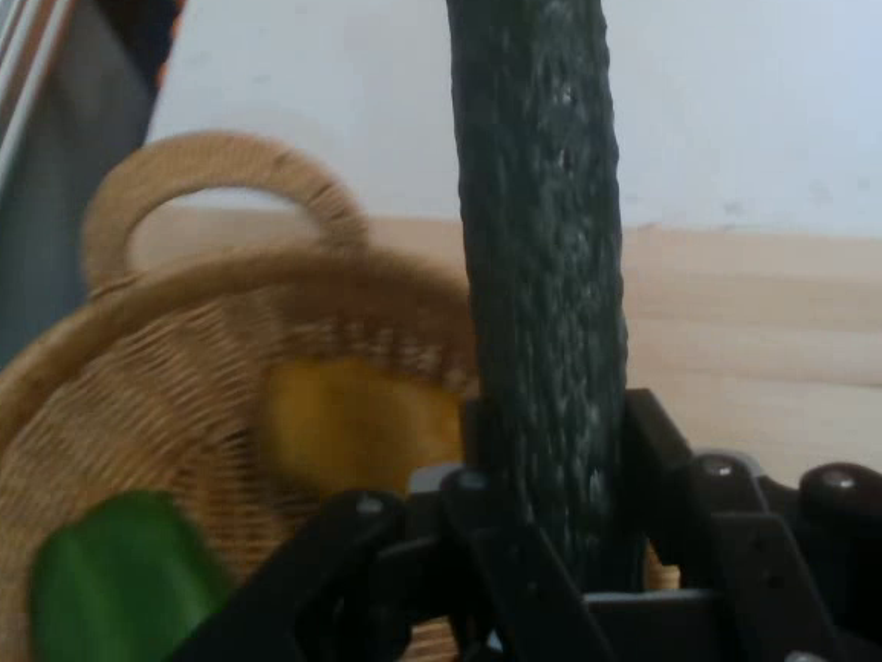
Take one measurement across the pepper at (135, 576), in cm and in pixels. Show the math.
Real size ≈ 6.7 cm
Edge pixels: (31, 576), (228, 576)
Apparent size = 228 - 31 = 197 px
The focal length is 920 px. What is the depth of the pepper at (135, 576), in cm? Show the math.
Depth = focal length * real size / apparent size = 920 * 6.7 / 197 = 31.3 cm
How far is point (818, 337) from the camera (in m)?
0.393
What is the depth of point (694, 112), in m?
0.446
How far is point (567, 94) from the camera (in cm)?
15.7
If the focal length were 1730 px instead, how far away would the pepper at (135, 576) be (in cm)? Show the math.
Depth = focal length * real size / apparent size = 1730 * 6.7 / 197 = 58.8 cm
